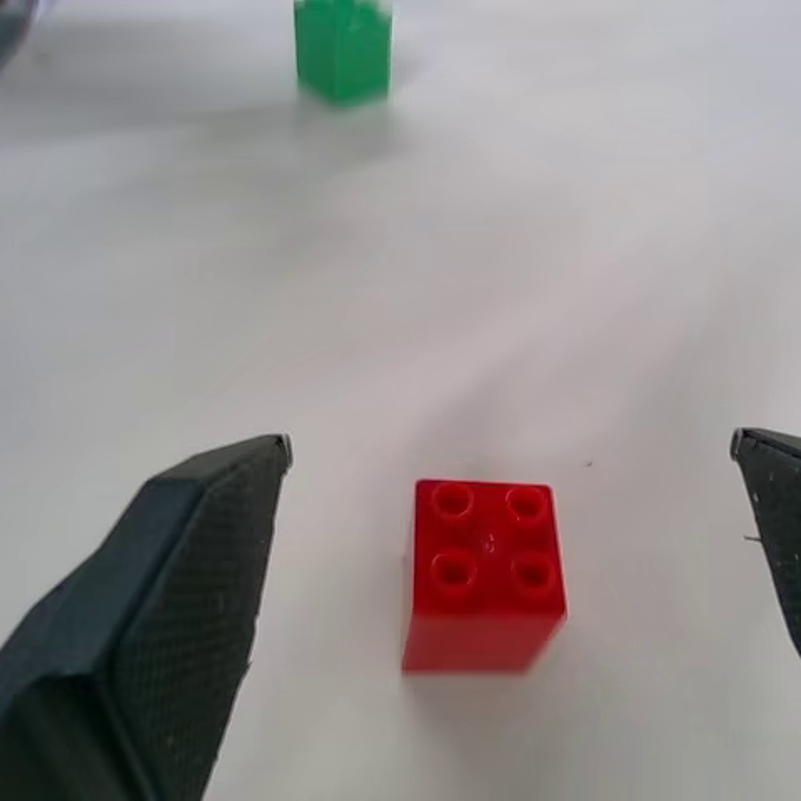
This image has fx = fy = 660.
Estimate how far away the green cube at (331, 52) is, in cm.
31.9
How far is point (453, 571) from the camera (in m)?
0.138
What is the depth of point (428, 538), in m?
0.141
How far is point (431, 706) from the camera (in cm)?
15.6
